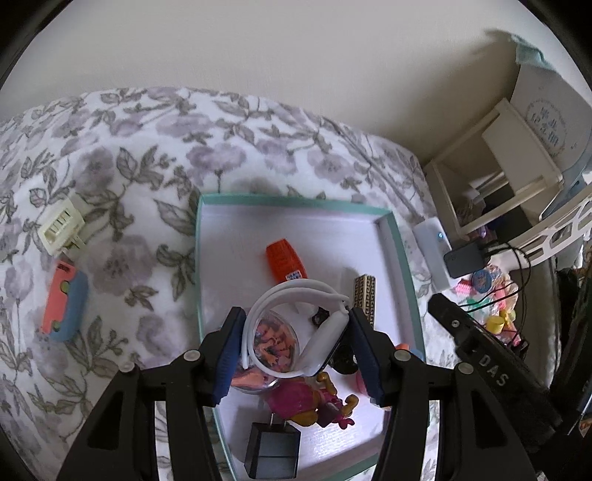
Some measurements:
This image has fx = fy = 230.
The real-world distance between the orange correction tape at [286, 261] and the black charger at [272, 450] is approximately 16.8 cm.
Depth comparison of the spot at [395, 356] and the black charger at [272, 450]: the farther is the black charger at [272, 450].
From the lens, the gold patterned lighter at [365, 296] is about 22.3 cm away.
The z-distance from the camera to the teal-rimmed white tray at [296, 202] is 22.8 cm.
With the orange correction tape at [286, 261] set to zero depth, the spot at [403, 189] sits at 15.5 cm.
The distance of the spot at [347, 175] from the teal-rimmed white tray at [296, 202] is about 12.4 cm.
For the spot at [245, 325] versus the spot at [127, 319], the deeper object is the spot at [127, 319].
